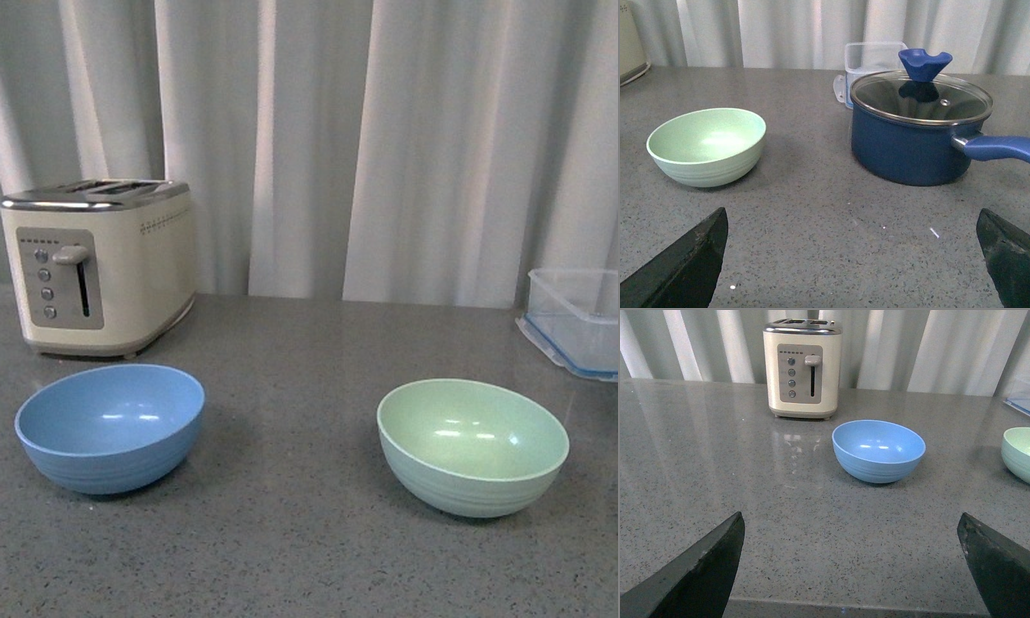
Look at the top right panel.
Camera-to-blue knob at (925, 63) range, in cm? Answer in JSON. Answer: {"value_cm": 33.8}
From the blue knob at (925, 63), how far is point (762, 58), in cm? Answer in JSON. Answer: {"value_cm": 53.2}
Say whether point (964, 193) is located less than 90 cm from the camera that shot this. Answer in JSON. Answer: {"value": true}
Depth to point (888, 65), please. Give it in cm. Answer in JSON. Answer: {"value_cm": 74.0}
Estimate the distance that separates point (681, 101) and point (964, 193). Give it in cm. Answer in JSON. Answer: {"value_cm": 52.3}
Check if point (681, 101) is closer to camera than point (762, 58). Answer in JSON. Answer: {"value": true}
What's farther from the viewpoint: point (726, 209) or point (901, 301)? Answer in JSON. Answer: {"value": "point (726, 209)"}
